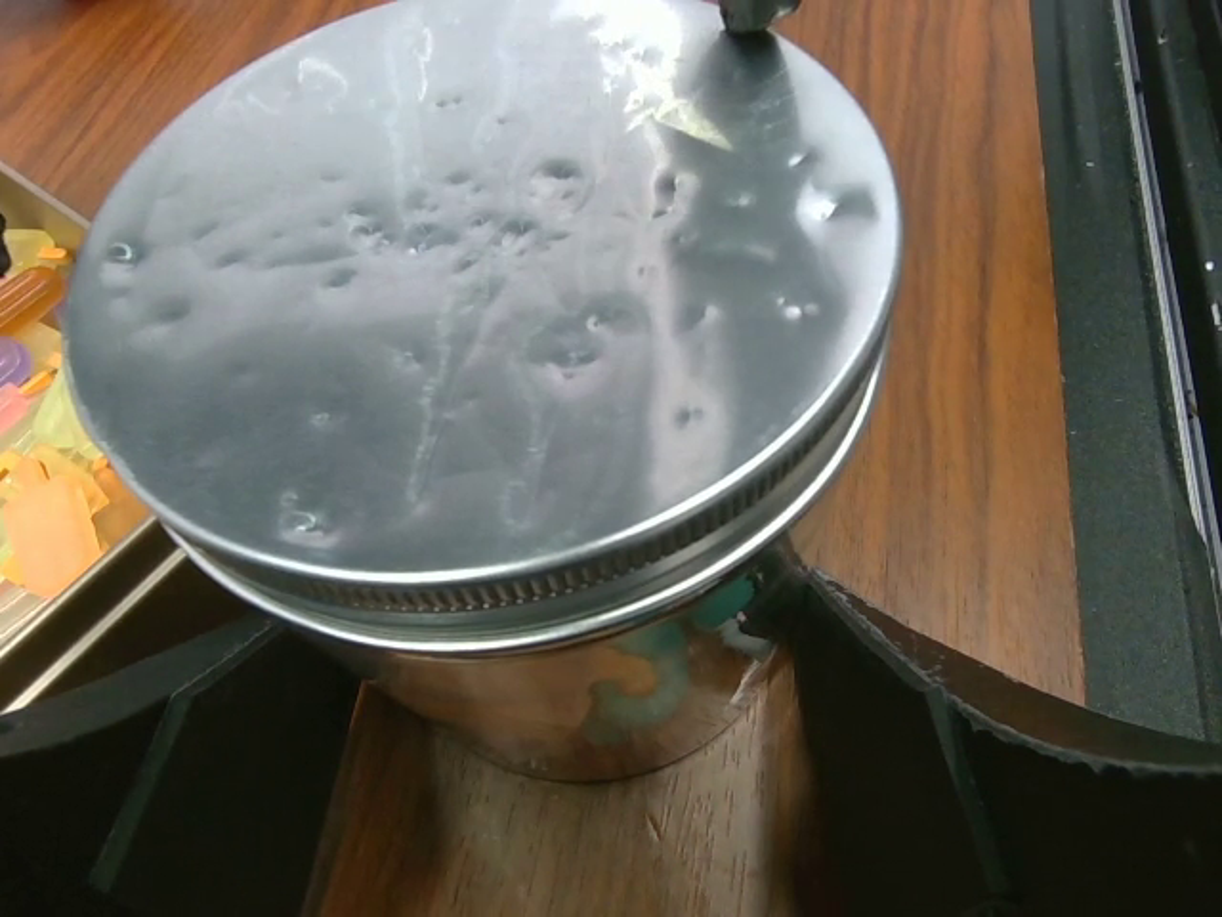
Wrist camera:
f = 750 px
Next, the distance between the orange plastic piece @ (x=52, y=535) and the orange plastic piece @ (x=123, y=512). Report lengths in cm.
1.7 centimeters
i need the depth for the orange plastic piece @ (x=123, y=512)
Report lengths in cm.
16.2 centimeters
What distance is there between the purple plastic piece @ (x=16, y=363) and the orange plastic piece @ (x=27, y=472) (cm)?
4.0 centimeters
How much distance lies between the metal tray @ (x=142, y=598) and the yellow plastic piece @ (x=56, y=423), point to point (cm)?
10.5 centimeters
